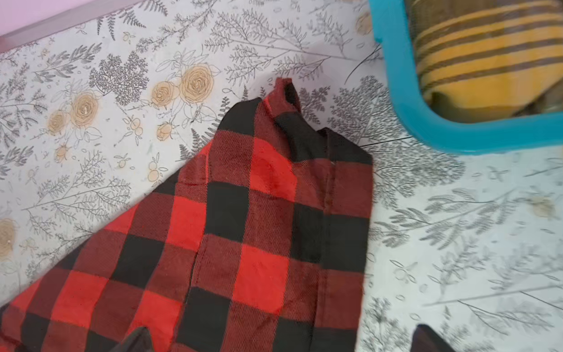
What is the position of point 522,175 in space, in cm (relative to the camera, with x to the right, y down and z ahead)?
(17.6, -0.1, 22.2)

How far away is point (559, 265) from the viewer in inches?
8.18

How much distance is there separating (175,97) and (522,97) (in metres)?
0.291

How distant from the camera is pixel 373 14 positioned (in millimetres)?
171

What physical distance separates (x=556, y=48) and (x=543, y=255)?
14.0cm

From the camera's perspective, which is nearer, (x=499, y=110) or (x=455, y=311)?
(x=499, y=110)

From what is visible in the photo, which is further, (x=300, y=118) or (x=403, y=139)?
(x=403, y=139)

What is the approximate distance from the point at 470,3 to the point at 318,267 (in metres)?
0.182

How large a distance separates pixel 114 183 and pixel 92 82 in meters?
0.123

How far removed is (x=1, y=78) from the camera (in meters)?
0.406

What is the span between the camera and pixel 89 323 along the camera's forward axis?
272mm

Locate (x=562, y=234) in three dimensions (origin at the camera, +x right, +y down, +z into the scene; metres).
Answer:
(0.194, 0.037, 0.210)

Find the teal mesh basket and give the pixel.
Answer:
(394, 48)

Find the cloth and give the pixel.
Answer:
(229, 245)

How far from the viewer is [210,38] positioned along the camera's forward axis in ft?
1.047

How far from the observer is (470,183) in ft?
0.758

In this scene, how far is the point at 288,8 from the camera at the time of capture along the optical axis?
29.8 centimetres

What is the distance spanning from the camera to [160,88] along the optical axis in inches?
12.92

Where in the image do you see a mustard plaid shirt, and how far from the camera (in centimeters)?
[500, 35], 14.6 centimeters

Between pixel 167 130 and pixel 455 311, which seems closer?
pixel 455 311
